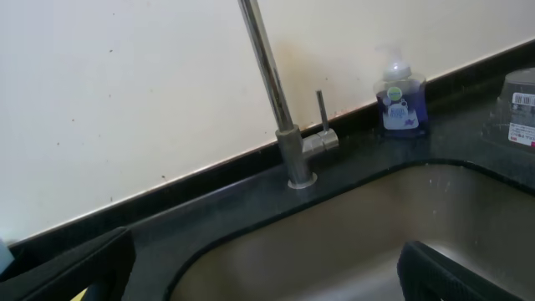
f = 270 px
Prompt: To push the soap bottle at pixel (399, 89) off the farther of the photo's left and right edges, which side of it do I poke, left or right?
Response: Right.

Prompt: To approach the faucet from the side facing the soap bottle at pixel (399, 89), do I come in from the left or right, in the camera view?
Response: Right.

